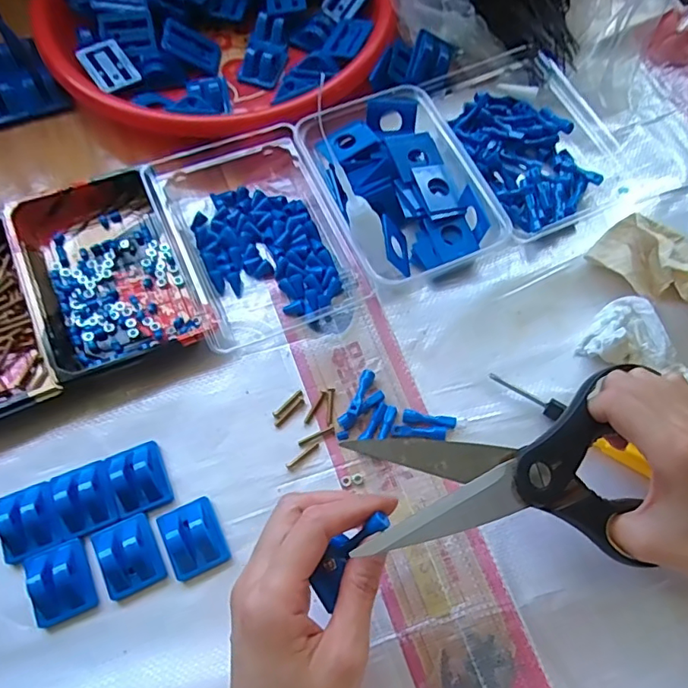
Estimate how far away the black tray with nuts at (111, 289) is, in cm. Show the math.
Endpoints: (80, 185), (139, 355)
Physical size ~ 13.1 cm
Size in pixels = sqrt((139 - 80)**2 + (355 - 185)**2) = 180 px
Focal length ~ 530 px
Distance = focal length * physical size / size in pixels = 530 * 13.1 / 180 = 38.6 cm
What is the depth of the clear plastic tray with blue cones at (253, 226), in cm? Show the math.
Endpoints: (221, 142), (302, 340)
Physical size ~ 16.1 cm
Size in pixels = sqrt((302 - 221)**2 + (340 - 142)**2) = 214 px
Distance = focal length * physical size / size in pixels = 530 * 16.1 / 214 = 39.9 cm
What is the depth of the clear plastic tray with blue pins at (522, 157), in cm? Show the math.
Endpoints: (472, 65), (577, 223)
Physical size ~ 15.8 cm
Size in pixels = sqrt((577 - 472)**2 + (223 - 65)**2) = 190 px
Distance = focal length * physical size / size in pixels = 530 * 15.8 / 190 = 44.1 cm
